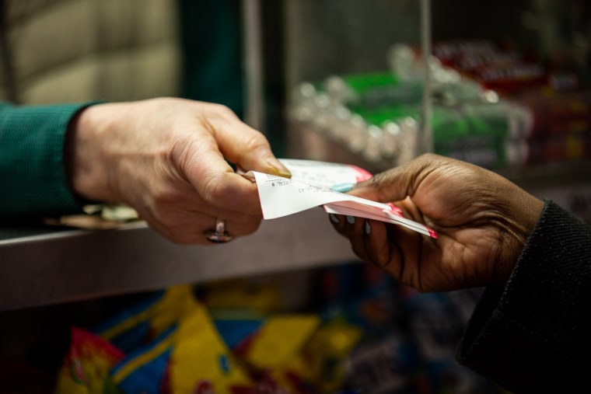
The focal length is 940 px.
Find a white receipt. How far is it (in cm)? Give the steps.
Location: (322, 195)
Edges: (255, 178), (435, 234)
Apparent span = sqrt((435 - 255)**2 + (234 - 178)**2) = 189 px
Physical span ~ 11.5 cm
Depth = focal length * physical span / apparent span = 940 * 11.5 / 189 = 57.2 cm
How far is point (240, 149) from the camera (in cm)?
62.7
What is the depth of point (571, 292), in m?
0.618
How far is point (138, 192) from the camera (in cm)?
65.7
